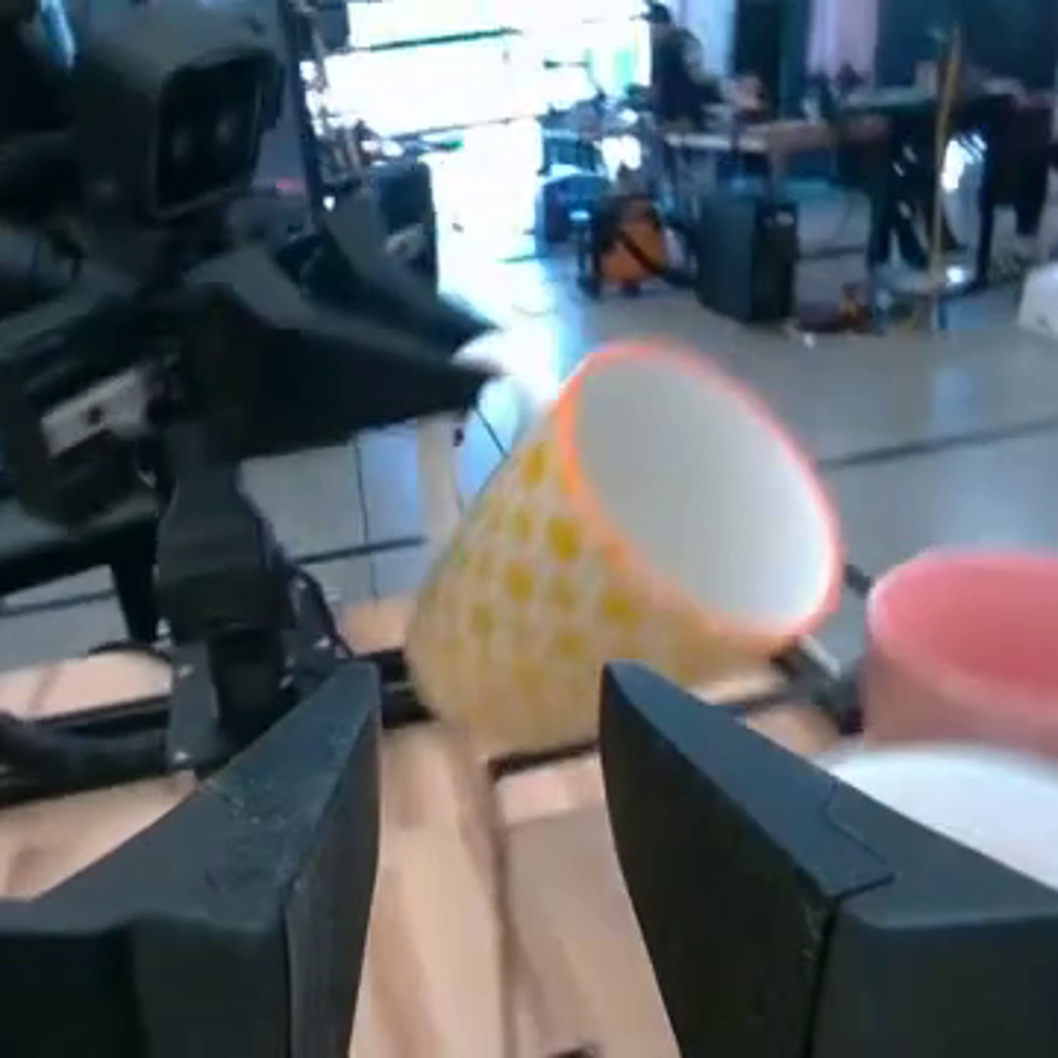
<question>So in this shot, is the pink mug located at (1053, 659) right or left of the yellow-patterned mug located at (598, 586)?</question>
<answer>right</answer>
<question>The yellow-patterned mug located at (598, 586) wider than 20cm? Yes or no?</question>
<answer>no</answer>
